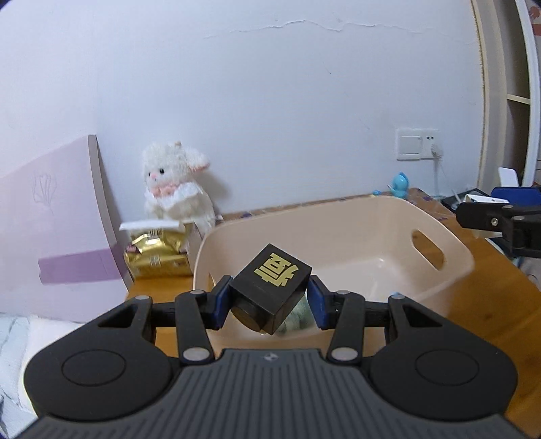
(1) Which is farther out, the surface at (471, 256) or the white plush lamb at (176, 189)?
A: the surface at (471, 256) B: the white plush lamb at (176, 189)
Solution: B: the white plush lamb at (176, 189)
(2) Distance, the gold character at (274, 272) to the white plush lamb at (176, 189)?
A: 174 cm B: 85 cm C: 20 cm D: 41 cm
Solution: D: 41 cm
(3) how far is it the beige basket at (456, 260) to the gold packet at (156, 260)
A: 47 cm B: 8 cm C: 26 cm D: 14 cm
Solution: A: 47 cm
